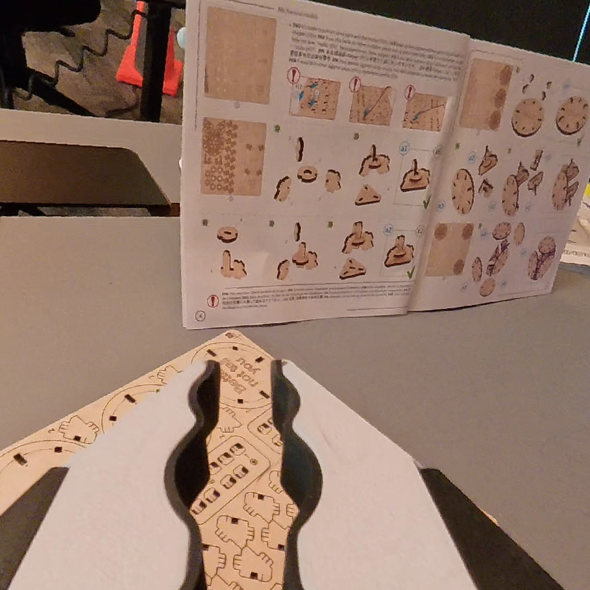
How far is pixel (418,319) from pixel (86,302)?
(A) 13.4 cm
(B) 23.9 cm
(B) 23.9 cm
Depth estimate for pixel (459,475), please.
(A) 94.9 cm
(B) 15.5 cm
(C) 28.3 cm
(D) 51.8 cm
(C) 28.3 cm
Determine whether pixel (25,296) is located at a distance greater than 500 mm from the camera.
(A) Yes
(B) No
(B) No
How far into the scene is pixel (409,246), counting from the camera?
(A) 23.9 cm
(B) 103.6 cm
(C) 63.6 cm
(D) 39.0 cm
(D) 39.0 cm
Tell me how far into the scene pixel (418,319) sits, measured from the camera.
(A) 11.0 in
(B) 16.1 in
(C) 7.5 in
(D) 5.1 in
(B) 16.1 in
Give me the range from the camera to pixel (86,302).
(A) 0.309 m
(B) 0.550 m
(A) 0.309 m
